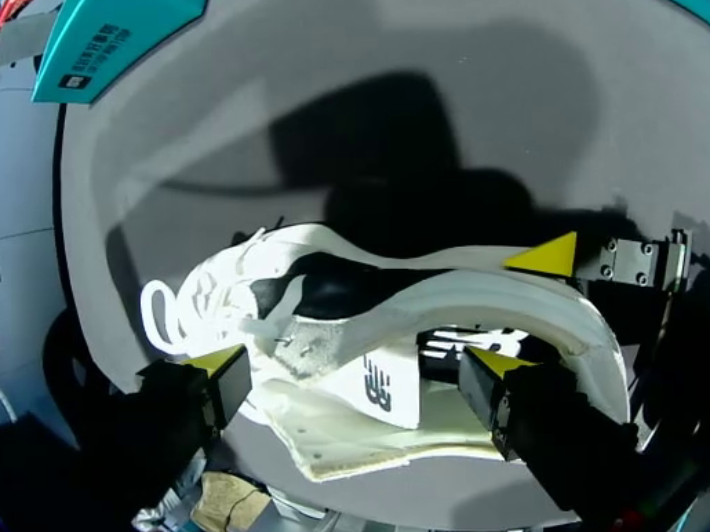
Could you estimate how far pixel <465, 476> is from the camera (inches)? 8.4
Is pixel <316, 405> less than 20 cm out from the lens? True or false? true
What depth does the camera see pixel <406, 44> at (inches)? 5.9
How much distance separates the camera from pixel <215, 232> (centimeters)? 23.7
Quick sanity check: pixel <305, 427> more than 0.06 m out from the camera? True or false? true
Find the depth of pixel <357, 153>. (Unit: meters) 0.180
